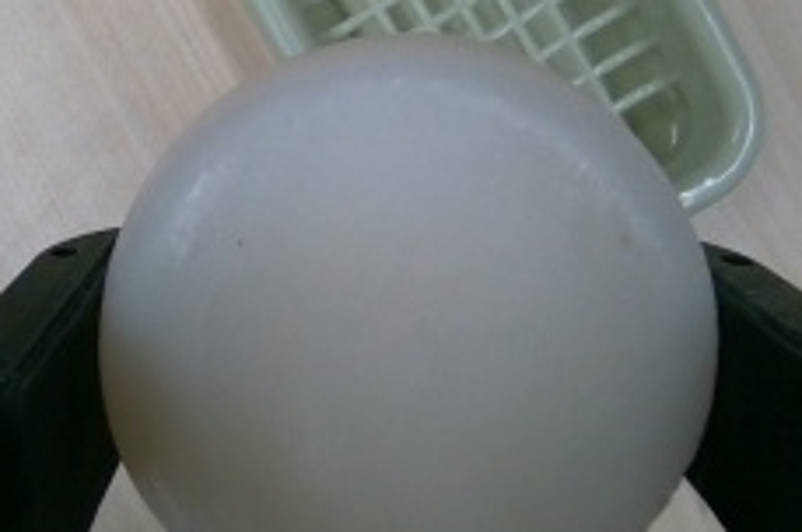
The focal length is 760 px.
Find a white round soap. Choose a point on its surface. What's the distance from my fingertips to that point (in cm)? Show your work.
Where the fingertips would meet: at (370, 264), depth: about 11.2 cm
White round soap: at (408, 320), depth: about 7.1 cm
Forward = object depth - fingertip depth = 7.1 - 11.2 = -4.1 cm
Right of the fingertips: about 0.0 cm
Down from the fingertips: about 0.3 cm
Total distance = sqrt(forward^2 + right^2 + down^2) = sqrt((-4.1)^2 + 0.0^2 + 0.3^2) = 4.1 cm
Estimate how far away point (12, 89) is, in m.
0.20
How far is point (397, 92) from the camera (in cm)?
7.2
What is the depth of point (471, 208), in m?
0.07
